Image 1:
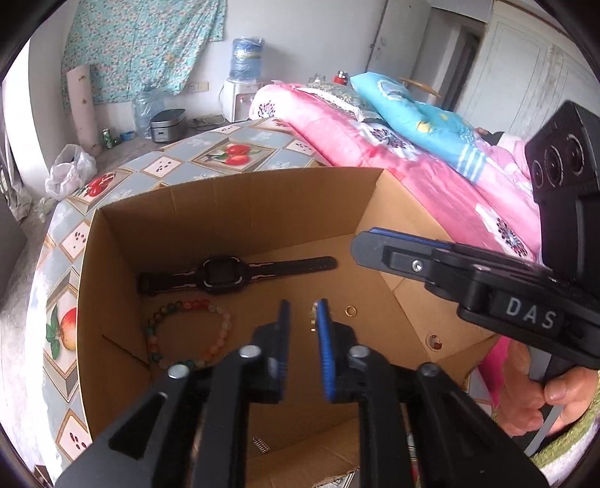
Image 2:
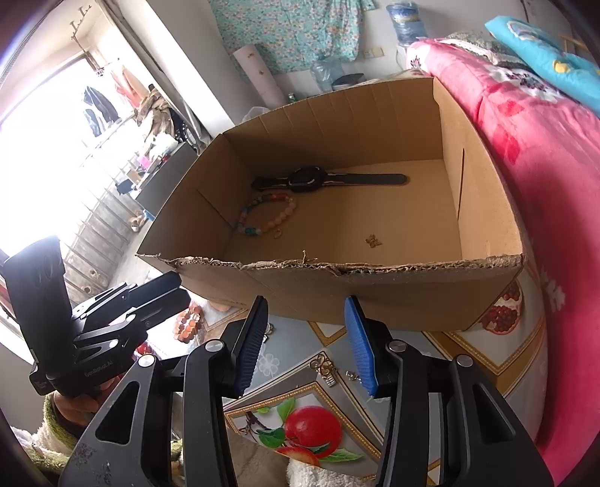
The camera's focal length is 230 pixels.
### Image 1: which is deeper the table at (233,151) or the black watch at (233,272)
The table sits farther back.

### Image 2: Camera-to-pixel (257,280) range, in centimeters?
Approximately 13.3 cm.

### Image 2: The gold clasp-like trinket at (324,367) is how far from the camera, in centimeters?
17.2 cm, roughly.

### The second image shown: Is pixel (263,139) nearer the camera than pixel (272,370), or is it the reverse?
pixel (272,370)

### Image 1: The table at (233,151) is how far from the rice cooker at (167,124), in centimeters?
That's roughly 124.8 cm.

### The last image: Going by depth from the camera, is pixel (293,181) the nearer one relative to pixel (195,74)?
yes

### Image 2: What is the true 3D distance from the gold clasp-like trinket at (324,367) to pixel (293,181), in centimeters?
About 23.6 cm, straight-line.

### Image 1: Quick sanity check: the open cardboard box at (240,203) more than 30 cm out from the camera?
no

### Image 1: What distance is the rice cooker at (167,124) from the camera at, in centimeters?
Approximately 117.5 cm.

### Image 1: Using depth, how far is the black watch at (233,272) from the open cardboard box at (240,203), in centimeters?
Close to 7.4 cm.

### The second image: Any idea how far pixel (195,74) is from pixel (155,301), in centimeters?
Approximately 187.4 cm.

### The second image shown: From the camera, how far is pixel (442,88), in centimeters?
The depth is 14.0 cm.

